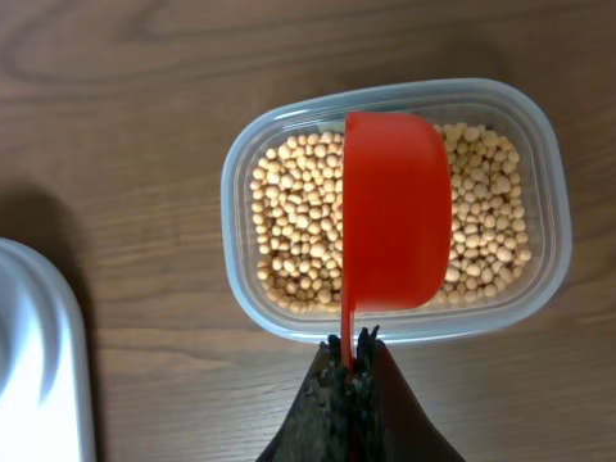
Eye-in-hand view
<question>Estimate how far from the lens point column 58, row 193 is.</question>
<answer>32 centimeters</answer>
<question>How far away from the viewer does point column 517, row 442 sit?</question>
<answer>24 centimeters</answer>
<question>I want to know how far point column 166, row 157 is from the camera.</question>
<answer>30 centimeters</answer>
